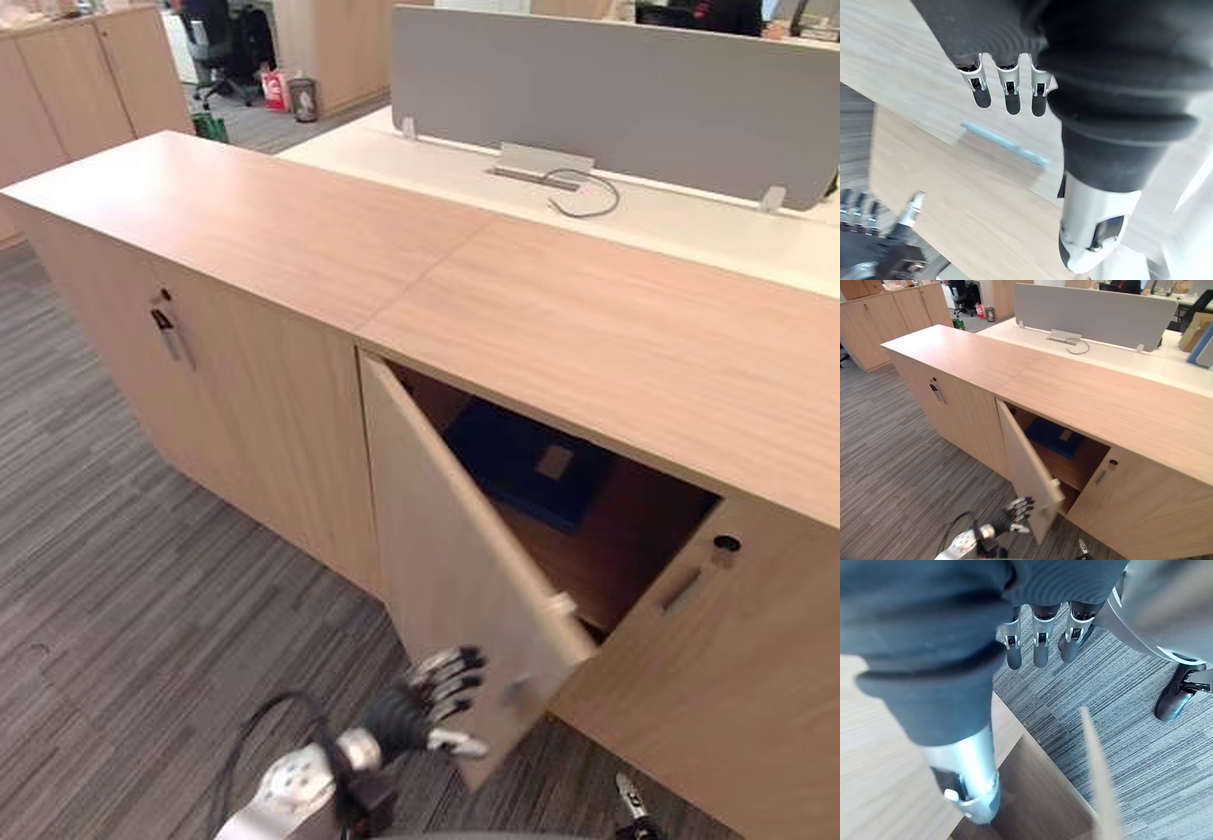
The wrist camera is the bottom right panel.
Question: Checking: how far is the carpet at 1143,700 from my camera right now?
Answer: Roughly 54.2 centimetres.

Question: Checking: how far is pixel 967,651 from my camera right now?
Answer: Roughly 5.1 centimetres.

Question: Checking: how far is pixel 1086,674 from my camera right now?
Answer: Roughly 56.5 centimetres.

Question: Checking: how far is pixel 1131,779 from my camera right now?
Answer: Roughly 60.6 centimetres.

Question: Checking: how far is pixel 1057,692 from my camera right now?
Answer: Roughly 60.1 centimetres.

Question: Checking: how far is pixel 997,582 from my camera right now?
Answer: Roughly 5.2 centimetres.

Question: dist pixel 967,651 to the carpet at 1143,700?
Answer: Roughly 62.7 centimetres.

